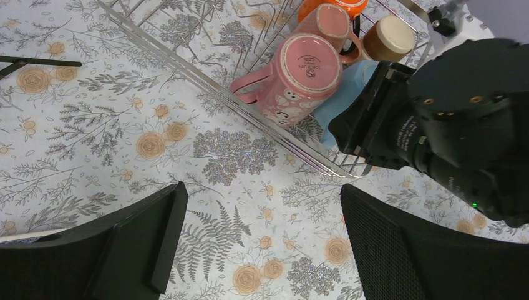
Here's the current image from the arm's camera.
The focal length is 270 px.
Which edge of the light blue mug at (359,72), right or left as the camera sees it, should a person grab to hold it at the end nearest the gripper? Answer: left
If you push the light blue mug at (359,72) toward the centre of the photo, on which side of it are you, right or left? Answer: right
